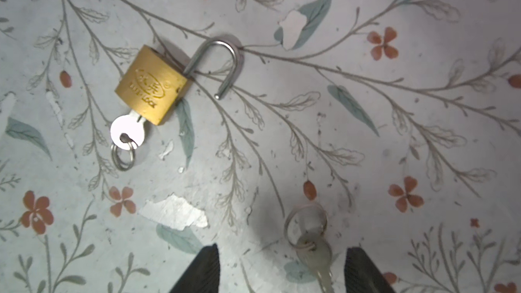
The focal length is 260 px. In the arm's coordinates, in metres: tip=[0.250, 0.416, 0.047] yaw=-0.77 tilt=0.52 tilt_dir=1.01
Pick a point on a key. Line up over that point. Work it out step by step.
Key: at (314, 256)
Going straight down, the gripper lands at: (286, 234)
Error right in the picture ~ 0.013 m
Error up in the picture ~ -0.007 m
Picture right, in the arm's axes = (cos(yaw), sin(yaw)) = (cos(-0.77), sin(-0.77)) = (0.718, -0.696)
Picture up, in the arm's axes = (-sin(yaw), cos(yaw)) = (0.696, 0.718)
Move = error right * picture right + error up * picture up = 0.013 * (0.718, -0.696) + (-0.007) * (0.696, 0.718) = (0.004, -0.014) m
New position = tip + move = (0.250, 0.416) + (0.004, -0.014) = (0.254, 0.402) m
Length of the move = sqrt(0.004**2 + (-0.014)**2) = 0.015 m
Already lined up (within 0.02 m)? 0.015 < 0.02, so yes
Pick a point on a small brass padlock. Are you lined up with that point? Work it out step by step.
Small brass padlock: at (152, 84)
Going straight down, the gripper lands at: (286, 234)
Error right in the picture ~ -0.058 m
Error up in the picture ~ 0.064 m
Picture right, in the arm's axes = (cos(yaw), sin(yaw)) = (cos(-0.77), sin(-0.77)) = (0.718, -0.696)
Picture up, in the arm's axes = (-sin(yaw), cos(yaw)) = (0.696, 0.718)
Move = error right * picture right + error up * picture up = -0.058 * (0.718, -0.696) + 0.064 * (0.696, 0.718) = (0.003, 0.086) m
New position = tip + move = (0.250, 0.416) + (0.003, 0.086) = (0.253, 0.502) m
Length of the move = sqrt(0.003**2 + 0.086**2) = 0.086 m
Lined up (within 0.02 m)? 0.086 >= 0.02, so no
